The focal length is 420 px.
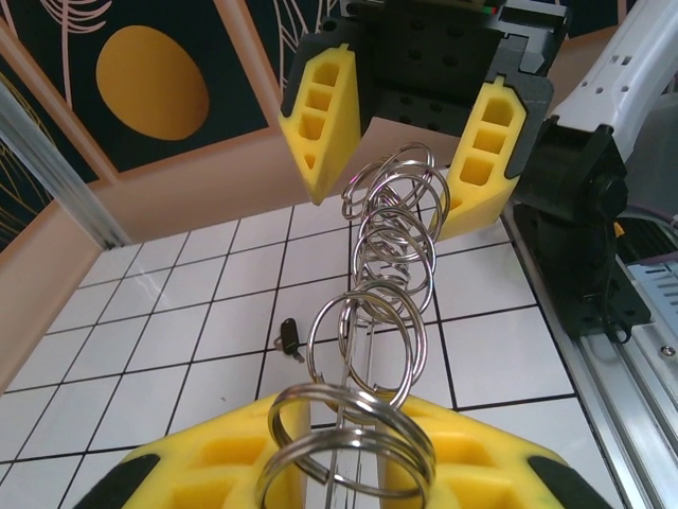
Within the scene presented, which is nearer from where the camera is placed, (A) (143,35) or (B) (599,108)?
(B) (599,108)

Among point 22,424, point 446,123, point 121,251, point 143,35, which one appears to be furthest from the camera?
point 121,251

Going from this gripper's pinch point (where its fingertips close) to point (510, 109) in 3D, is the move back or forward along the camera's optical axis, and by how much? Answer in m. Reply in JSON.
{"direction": "forward", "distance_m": 0.066}

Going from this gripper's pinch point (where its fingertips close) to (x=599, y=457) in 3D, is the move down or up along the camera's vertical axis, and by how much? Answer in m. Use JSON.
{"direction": "down", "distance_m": 0.114}

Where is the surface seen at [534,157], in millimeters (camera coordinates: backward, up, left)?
(-364, 87, -173)

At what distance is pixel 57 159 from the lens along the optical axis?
747 millimetres

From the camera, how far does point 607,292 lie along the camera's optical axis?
37.8cm

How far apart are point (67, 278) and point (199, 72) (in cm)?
44.3

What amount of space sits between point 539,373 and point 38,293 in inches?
30.01

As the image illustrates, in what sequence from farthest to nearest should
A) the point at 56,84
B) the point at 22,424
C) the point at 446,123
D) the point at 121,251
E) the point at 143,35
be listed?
the point at 121,251 → the point at 56,84 → the point at 143,35 → the point at 22,424 → the point at 446,123

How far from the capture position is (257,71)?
0.645 meters

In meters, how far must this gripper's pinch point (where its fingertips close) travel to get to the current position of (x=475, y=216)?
0.103

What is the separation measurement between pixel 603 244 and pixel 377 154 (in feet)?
1.348

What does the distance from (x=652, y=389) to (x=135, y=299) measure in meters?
0.647

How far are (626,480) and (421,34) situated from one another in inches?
12.72

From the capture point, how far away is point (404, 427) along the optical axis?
0.068 metres

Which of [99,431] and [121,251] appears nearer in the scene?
[99,431]

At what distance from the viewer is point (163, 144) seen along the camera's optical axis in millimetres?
733

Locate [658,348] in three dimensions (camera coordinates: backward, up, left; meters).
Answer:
(-0.349, -0.077, -0.271)

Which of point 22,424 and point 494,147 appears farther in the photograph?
point 22,424

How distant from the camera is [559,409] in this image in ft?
1.111

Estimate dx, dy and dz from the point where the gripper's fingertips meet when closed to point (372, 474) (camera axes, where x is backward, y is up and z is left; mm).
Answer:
(-249, -145, -28)

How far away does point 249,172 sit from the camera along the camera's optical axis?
75.7cm

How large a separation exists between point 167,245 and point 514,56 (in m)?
0.686

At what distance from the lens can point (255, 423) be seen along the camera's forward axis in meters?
0.075

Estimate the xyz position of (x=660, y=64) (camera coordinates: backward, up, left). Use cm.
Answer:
(-34.0, 15.8, -26.5)

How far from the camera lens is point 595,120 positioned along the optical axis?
1.114ft
